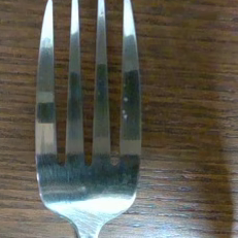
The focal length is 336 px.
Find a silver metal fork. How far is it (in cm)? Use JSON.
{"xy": [85, 166], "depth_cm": 9.5}
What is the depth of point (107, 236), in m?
0.10
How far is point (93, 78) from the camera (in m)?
0.09
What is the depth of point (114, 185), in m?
0.10
